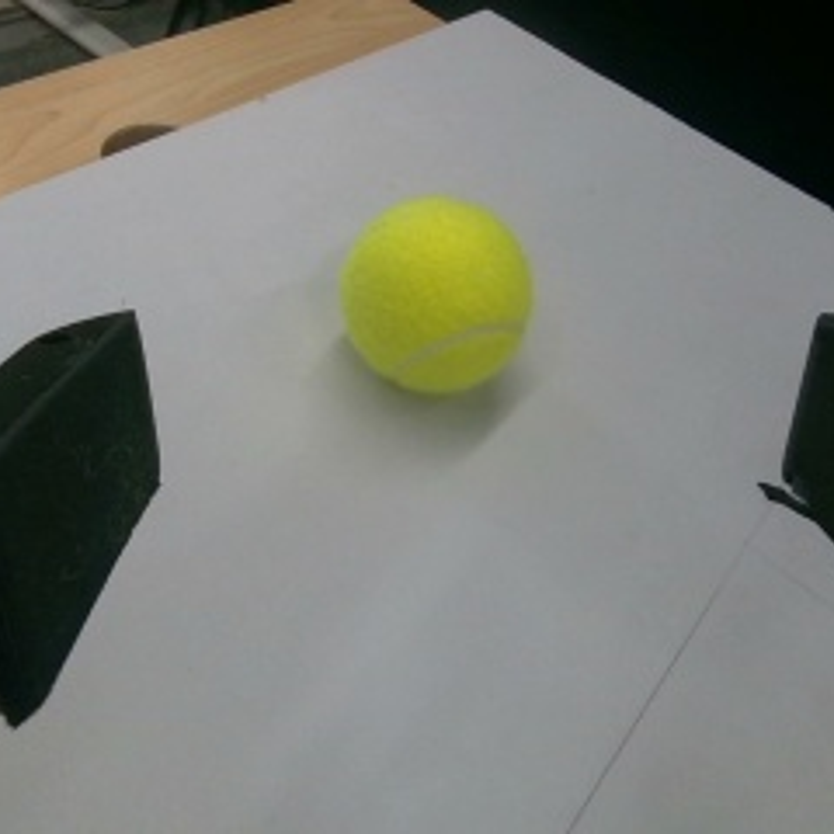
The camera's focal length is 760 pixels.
### How wide must the gripper open to fit around the ball (m)? Reply in plain English.
My estimate is 0.063 metres.

### In this picture, how far from the camera is the ball (m)? Reply in plain English.
Close to 0.232 metres.

